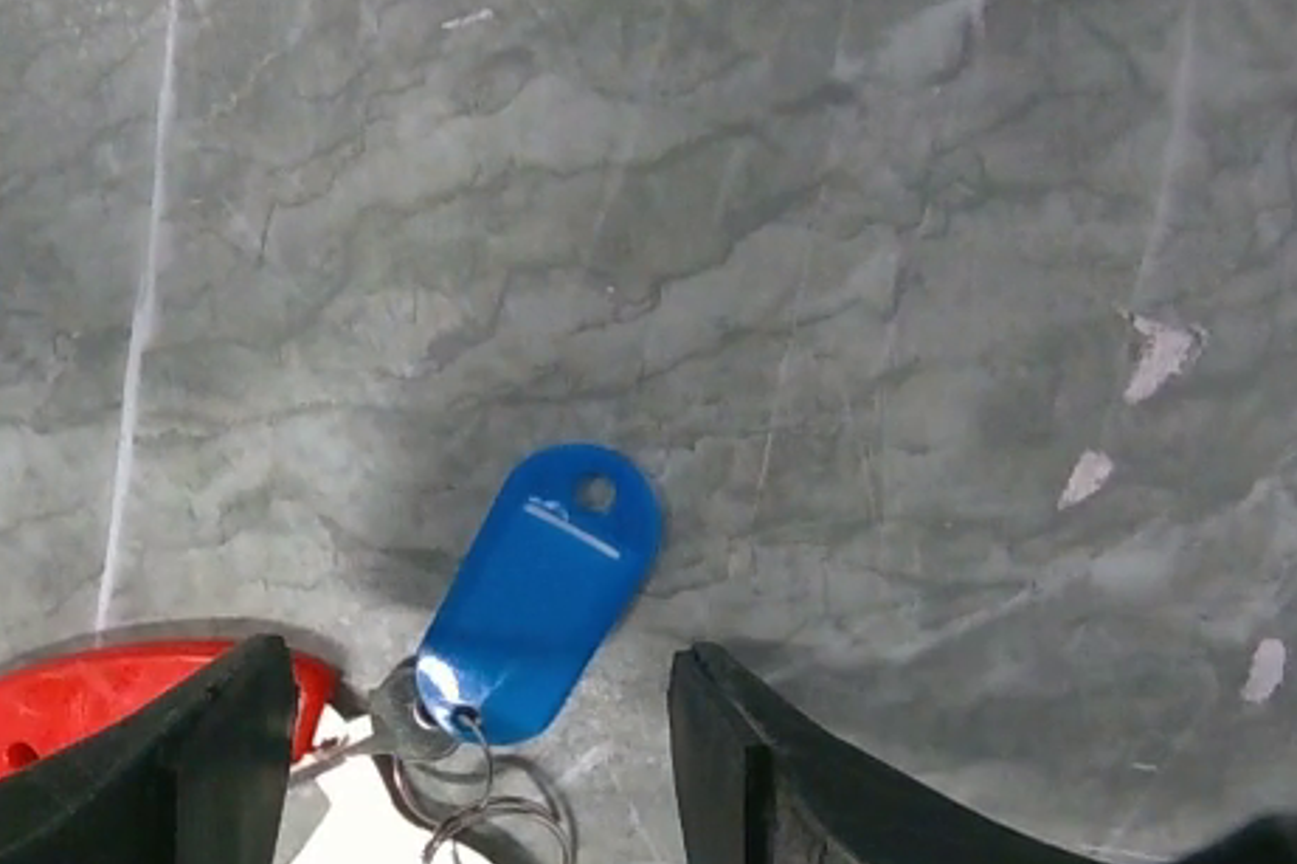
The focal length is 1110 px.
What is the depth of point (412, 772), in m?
0.171
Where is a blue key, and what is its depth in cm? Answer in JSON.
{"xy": [555, 564], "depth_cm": 14.9}
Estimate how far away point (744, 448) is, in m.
0.141
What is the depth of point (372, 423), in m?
0.155
